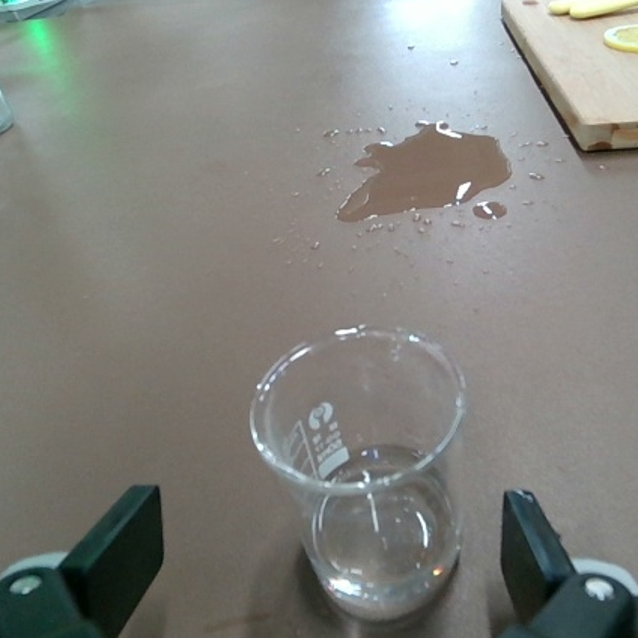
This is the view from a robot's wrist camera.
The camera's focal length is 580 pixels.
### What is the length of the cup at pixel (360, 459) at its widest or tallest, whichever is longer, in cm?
8.3 cm

